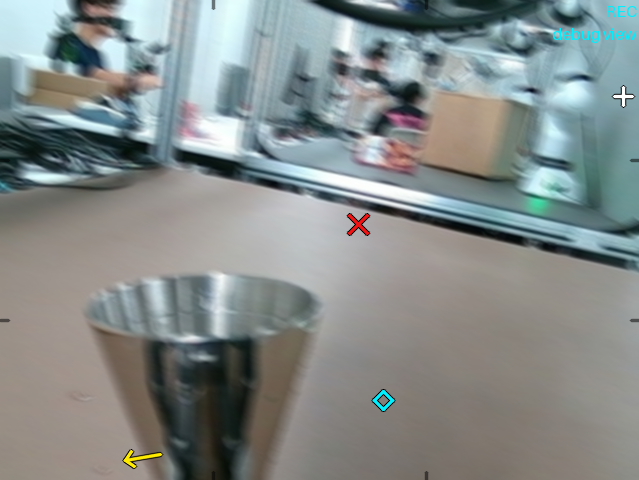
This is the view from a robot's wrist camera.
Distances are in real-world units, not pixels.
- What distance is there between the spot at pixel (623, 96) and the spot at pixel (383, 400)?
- 230.0 centimeters
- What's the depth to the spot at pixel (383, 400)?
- 43.1 centimeters
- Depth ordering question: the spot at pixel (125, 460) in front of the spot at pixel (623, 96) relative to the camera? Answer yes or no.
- Yes
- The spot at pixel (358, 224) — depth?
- 108.5 centimeters
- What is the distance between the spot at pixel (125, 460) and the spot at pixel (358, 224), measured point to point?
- 81.8 centimeters
